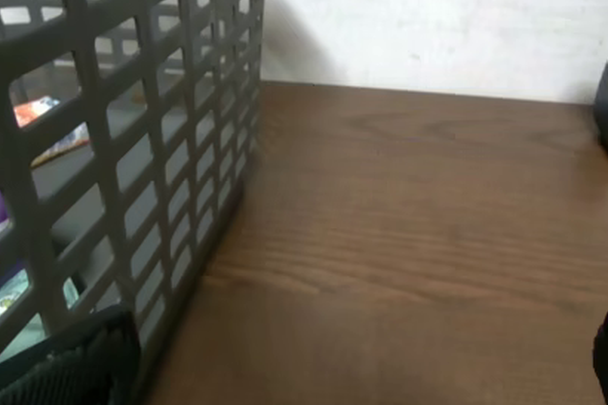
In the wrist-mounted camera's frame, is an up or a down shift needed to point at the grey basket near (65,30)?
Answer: up
